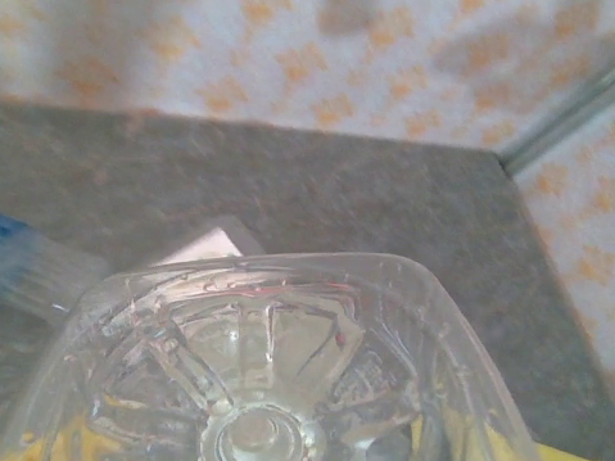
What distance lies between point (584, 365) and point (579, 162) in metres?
0.28

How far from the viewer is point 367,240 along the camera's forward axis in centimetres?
60.2

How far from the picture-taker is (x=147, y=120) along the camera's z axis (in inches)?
21.39

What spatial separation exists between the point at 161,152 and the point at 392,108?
30.1cm

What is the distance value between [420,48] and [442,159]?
206 mm

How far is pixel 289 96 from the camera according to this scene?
0.59 metres

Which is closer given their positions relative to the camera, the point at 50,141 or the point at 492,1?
the point at 50,141

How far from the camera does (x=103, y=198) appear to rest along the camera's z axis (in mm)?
473

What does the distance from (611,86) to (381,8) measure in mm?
363

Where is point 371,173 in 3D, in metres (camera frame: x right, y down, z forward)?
(0.081, -0.072, 0.662)

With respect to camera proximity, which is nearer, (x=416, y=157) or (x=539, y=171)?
(x=416, y=157)

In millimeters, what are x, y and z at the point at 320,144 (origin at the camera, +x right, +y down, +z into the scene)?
(15, -108, 647)

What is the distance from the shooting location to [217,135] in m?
0.58

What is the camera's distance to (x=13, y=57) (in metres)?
0.45

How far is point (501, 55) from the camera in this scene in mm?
623

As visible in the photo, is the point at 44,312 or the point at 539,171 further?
the point at 539,171

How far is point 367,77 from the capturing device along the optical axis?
600 mm
